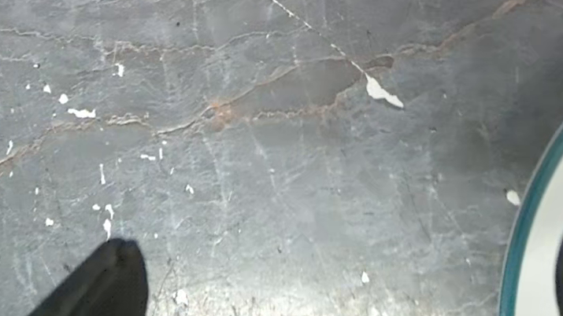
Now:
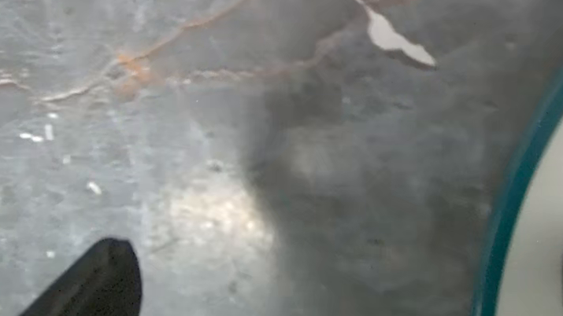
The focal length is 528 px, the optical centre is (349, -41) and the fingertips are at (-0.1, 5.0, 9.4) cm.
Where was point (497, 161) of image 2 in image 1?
[438, 162]
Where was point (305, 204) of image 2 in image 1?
[327, 193]
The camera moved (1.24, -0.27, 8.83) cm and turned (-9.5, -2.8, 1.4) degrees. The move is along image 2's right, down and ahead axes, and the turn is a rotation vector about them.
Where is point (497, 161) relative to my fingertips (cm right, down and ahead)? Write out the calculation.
In image 1: (438, 162)
Lens distortion: small, but non-square pixels can throw off triangulation
Depth ≈ 10.3 cm
Right of the camera ≈ 2.9 cm
Down from the camera ≈ 3.7 cm
From the fingertips = (right, down, depth) - fingertips = (2.9, 3.7, 10.3) - (-0.1, 5.0, 9.4) = (3.0, -1.3, 0.9) cm
If I closed now, would that point be between the fingertips? maybe
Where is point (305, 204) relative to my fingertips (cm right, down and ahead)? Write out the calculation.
In image 1: (327, 193)
Lens distortion: small, but non-square pixels can throw off triangulation
Depth ≈ 11.4 cm
Right of the camera ≈ -0.9 cm
Down from the camera ≈ 5.0 cm
From the fingertips = (right, down, depth) - fingertips = (-0.9, 5.0, 11.4) - (-0.1, 5.0, 9.4) = (-0.8, 0.0, 2.0) cm
If I closed now, would that point be between the fingertips? no
